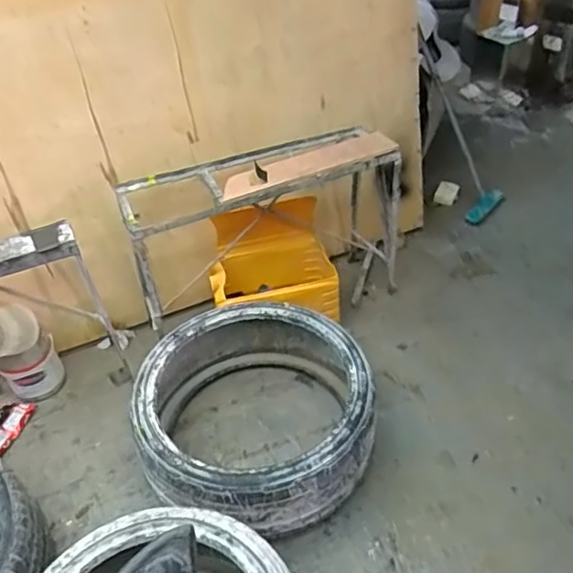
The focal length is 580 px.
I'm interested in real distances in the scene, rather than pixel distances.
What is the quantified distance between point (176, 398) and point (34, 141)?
0.840 m

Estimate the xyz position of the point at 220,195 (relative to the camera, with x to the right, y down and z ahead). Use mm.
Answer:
(-184, -253, 1606)

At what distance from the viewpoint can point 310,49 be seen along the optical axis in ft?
5.687

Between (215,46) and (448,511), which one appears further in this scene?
(215,46)

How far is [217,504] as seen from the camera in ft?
4.181

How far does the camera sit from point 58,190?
1.694 metres

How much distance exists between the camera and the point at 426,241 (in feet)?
7.284

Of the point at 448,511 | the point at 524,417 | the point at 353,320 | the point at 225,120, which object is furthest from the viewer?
the point at 353,320

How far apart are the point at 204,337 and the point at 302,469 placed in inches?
20.96

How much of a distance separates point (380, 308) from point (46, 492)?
3.794ft

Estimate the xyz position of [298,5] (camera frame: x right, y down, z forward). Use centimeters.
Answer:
(3.5, -80.3, 165.2)

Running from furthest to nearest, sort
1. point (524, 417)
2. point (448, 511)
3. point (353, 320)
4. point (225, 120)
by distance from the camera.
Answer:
point (353, 320) > point (225, 120) > point (524, 417) > point (448, 511)

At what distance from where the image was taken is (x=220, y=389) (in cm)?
177.5

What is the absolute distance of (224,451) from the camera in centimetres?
162.9

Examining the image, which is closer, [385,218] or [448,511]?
[448,511]

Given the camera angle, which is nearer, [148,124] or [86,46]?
[86,46]

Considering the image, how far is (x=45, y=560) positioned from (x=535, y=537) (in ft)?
3.681

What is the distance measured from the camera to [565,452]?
152.2 cm

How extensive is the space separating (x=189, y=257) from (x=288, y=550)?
97.4 centimetres

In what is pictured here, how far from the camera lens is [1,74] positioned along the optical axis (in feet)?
4.932

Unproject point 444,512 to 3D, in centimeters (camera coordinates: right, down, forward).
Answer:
(39.8, 56.8, 145.8)

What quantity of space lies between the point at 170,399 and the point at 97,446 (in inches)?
9.45

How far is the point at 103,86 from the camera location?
64.20 inches
